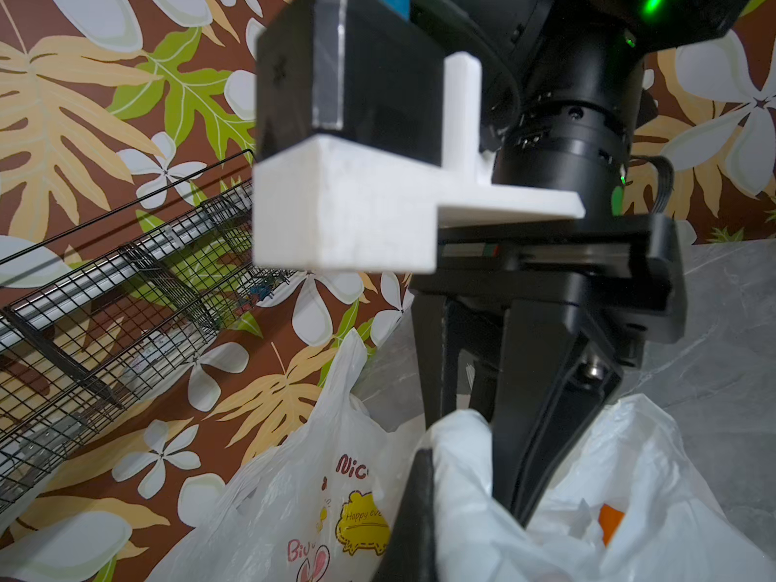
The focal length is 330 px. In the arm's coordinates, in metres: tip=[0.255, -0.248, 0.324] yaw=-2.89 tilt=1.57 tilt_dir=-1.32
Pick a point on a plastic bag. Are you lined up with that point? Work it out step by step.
Plastic bag: pixel (294, 524)
Spot straight below the gripper: (431, 471)
Error right in the image ≈ -0.255 m
Error up in the image ≈ 0.149 m, ignoring height (the point only appears below the landing spot because of the viewpoint)
Image right, in the arm's axes = (cos(yaw), sin(yaw)) = (cos(-2.89), sin(-2.89)) = (-0.969, -0.249)
Image up, in the arm's axes = (-sin(yaw), cos(yaw)) = (0.249, -0.969)
Move = error right · image right + error up · image up = -0.255 · (-0.969, -0.249) + 0.149 · (0.249, -0.969) = (0.284, -0.081) m
Goal = tip + move = (0.255, -0.248) + (0.284, -0.081) = (0.539, -0.329) m
Length of the move = √(0.284² + (-0.081)²) = 0.295 m
Lined up (within 0.02 m)? 0.295 ≥ 0.02, so no
